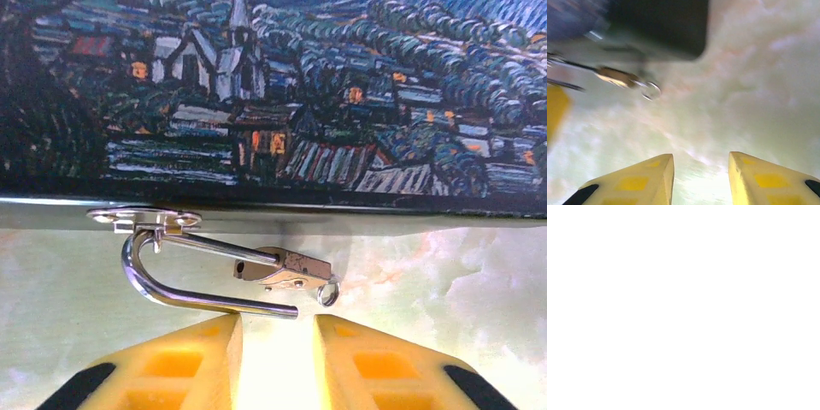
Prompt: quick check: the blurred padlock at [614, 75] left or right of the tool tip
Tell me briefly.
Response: Left, no doubt.

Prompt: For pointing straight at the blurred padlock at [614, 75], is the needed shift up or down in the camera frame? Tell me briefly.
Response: Direction: up.

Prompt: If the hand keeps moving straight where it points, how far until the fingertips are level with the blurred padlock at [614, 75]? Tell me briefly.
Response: Looks like 8.3 centimeters.

